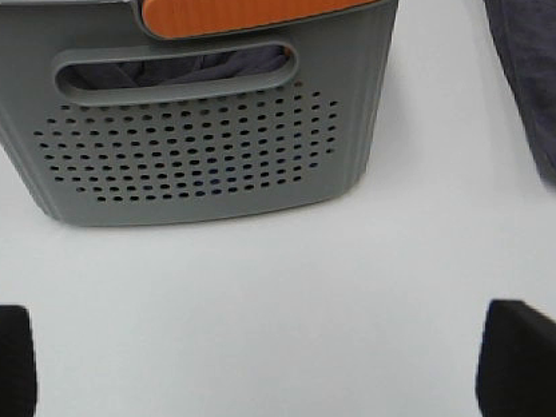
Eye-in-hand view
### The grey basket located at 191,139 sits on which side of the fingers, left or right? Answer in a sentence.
To line up with the grey basket located at 191,139, the gripper must shift left.

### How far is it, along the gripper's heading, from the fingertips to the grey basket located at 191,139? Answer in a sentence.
In the gripper's forward direction, the gap from the tips to the grey basket located at 191,139 measures 25.0 centimetres.

